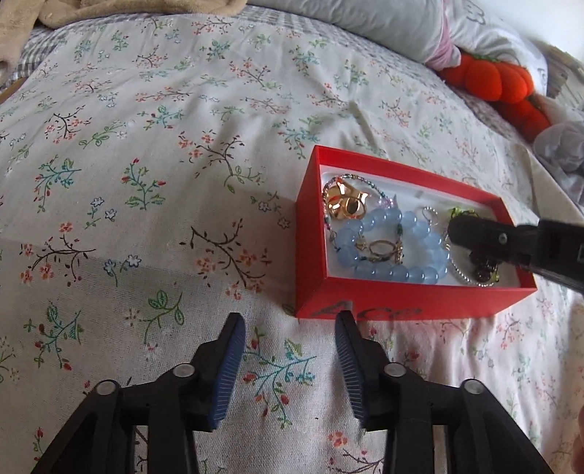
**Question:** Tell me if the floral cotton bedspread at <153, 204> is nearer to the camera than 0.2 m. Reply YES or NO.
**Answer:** YES.

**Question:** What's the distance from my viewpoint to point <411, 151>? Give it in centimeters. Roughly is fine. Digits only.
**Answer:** 28

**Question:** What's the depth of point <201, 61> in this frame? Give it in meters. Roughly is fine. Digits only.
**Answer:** 0.31

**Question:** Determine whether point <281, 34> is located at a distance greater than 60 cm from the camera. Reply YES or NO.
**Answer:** NO.

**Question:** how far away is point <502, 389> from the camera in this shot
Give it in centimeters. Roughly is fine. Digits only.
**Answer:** 15

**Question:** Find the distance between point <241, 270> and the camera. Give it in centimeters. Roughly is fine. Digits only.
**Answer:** 16

